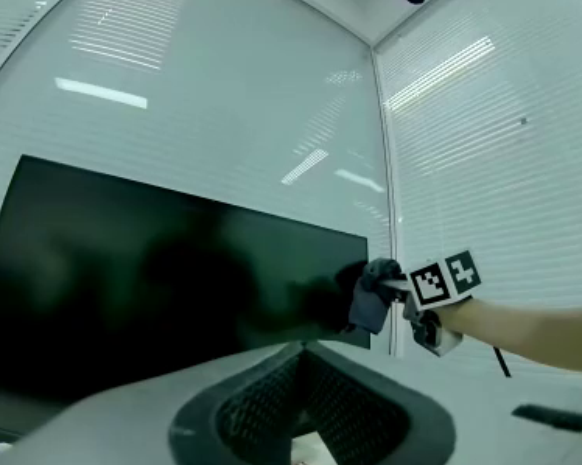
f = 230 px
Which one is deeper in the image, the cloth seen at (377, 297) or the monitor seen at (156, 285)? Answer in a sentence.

Depth comparison of the monitor seen at (156, 285) and the cloth seen at (377, 297): the farther is the cloth.

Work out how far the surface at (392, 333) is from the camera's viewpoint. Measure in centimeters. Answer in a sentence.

Seen from the camera, the surface at (392, 333) lies at a depth of 72.3 centimeters.

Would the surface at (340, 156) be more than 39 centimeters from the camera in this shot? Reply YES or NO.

YES

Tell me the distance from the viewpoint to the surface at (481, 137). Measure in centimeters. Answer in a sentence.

The distance between the lens and the surface at (481, 137) is 57.3 centimeters.

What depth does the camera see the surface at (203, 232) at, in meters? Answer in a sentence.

The surface at (203, 232) lies at roughly 0.321 meters from the camera.

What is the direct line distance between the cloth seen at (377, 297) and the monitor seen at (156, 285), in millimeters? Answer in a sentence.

The distance from the cloth seen at (377, 297) to the monitor seen at (156, 285) is 371 millimeters.

